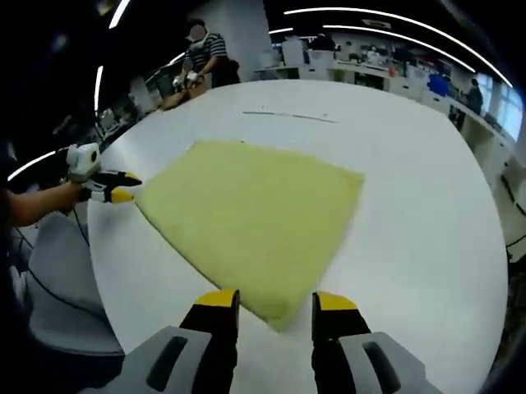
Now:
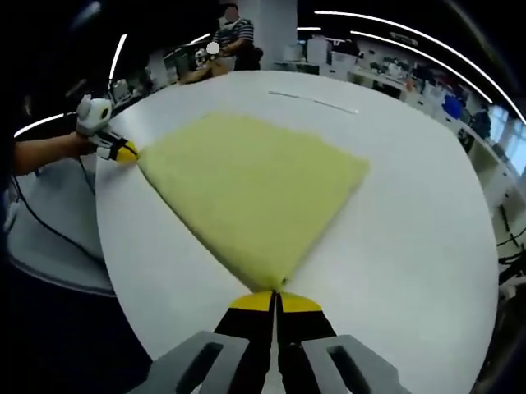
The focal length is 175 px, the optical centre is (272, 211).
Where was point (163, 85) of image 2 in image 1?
[148, 110]
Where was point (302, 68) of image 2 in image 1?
[281, 71]
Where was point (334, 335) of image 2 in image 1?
on the gripper
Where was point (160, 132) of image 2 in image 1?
[143, 178]
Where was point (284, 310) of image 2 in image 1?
on the gripper
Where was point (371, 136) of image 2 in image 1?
[365, 151]
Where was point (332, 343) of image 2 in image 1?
on the gripper
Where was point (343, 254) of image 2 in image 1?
hidden
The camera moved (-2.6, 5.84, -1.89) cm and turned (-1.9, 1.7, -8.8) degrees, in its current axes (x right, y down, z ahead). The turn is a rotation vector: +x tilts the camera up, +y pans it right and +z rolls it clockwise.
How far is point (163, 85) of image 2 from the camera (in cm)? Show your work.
In image 1: (148, 110)
Lens distortion: too large to triangulate
Estimated depth ≈ 294.1 cm
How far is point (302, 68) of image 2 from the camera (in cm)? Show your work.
In image 1: (281, 71)
Lens distortion: too large to triangulate
Estimated depth ≈ 201.2 cm
